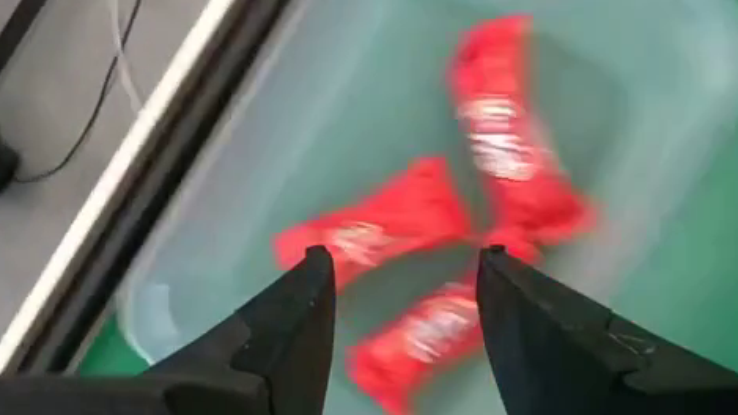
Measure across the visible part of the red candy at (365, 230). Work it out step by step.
True span: about 7.7 cm
Endpoints: (281, 266), (455, 193)
Span in the image = sqrt((455 - 281)^2 + (266 - 193)^2) = 189 px
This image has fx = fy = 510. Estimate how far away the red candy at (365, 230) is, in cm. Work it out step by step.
Distance from the camera = focal length * true span / span in the image = 510 * 7.7 / 189 = 20.8 cm
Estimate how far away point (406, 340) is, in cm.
19.2
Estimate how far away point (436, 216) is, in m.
0.195
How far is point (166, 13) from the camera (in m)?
1.199
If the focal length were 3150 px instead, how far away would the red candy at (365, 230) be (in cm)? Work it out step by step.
Distance from the camera = focal length * true span / span in the image = 3150 * 7.7 / 189 = 128.3 cm
